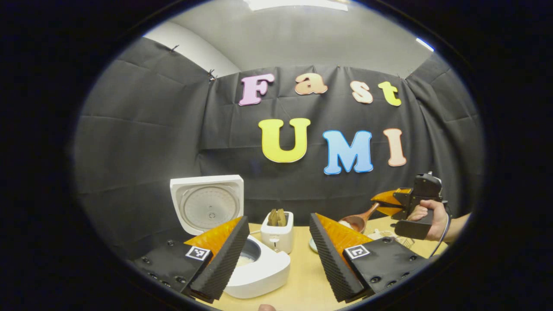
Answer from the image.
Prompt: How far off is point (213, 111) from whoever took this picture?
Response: 105.4cm.

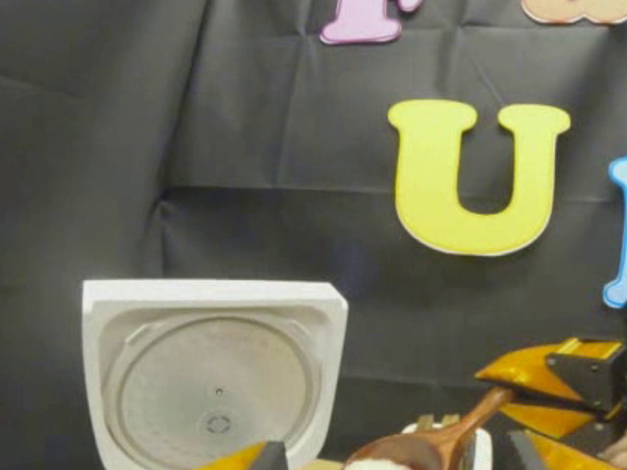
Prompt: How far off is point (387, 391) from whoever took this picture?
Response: 92.3cm.

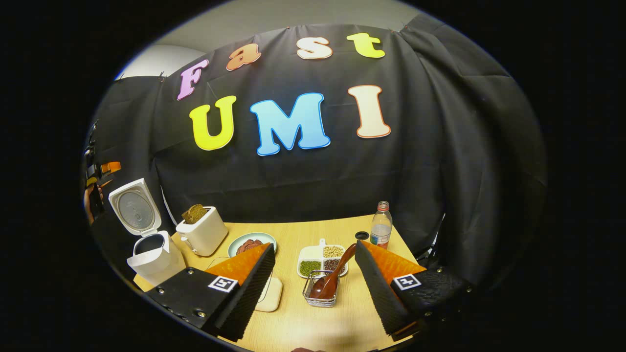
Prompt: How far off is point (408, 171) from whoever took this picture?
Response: 67.4cm.

